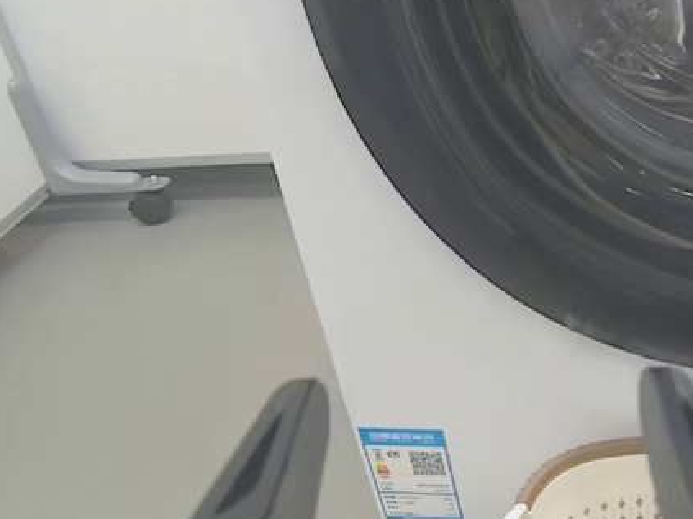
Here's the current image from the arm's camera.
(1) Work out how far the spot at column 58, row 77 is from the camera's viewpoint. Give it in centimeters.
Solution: Looks like 129.2 cm.
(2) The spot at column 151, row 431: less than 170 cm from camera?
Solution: yes
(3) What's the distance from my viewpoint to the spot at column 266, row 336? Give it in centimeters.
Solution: About 98.9 cm.
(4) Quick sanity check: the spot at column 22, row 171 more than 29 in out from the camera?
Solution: yes
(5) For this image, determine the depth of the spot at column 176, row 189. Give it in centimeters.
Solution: Maybe 139.6 cm.
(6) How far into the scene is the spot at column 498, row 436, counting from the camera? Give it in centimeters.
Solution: About 56.6 cm.
